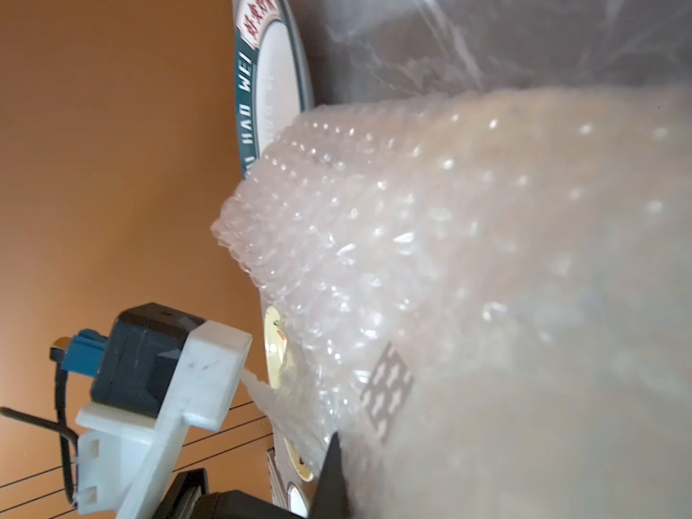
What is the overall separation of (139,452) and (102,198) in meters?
0.44

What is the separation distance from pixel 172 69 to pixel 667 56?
52.8 cm

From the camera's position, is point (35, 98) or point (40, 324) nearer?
point (35, 98)

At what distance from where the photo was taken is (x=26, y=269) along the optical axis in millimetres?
451

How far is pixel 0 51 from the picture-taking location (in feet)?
1.31

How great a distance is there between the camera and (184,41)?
18.17 inches

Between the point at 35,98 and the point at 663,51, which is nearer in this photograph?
the point at 663,51

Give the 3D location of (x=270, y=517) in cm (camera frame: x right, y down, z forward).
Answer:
(-3.2, 10.2, 15.6)

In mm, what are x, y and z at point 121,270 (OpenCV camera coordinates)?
(-305, 13, 493)

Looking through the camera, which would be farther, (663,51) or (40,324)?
(40,324)

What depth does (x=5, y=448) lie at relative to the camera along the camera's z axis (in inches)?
19.22

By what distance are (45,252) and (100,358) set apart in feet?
1.41

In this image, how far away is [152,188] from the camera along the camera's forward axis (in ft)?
1.58

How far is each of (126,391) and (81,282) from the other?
1.455 feet

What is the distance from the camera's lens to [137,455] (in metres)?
0.13

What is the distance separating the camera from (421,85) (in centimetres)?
13.5

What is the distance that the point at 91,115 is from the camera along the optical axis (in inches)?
17.44

